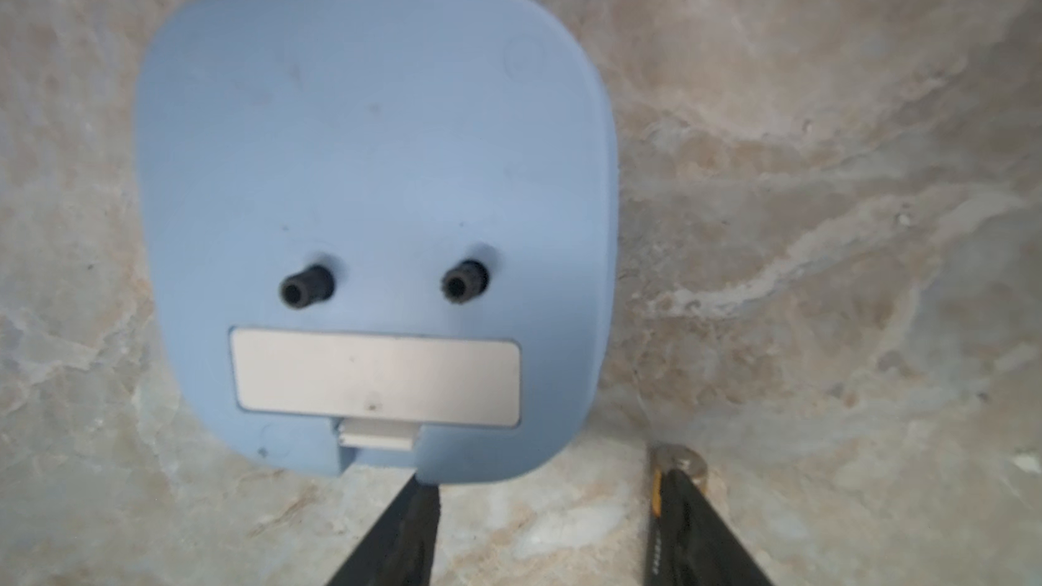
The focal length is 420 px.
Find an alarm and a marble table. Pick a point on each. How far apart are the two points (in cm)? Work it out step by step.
Alarm: pixel (373, 174), depth: about 7.6 cm
Marble table: pixel (888, 205), depth: about 10.8 cm
Offset across the image: about 11.9 cm
Depth offset = 10.8 - 7.6 = 3.2 cm
Distance = sqrt(offset across the image^2 + depth offset^2) = sqrt(11.9^2 + 3.2^2) = 12.3 cm
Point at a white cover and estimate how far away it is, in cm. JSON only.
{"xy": [373, 377], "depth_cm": 8.3}
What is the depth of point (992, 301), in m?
0.11
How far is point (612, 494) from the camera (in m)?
0.13
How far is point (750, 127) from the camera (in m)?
0.11
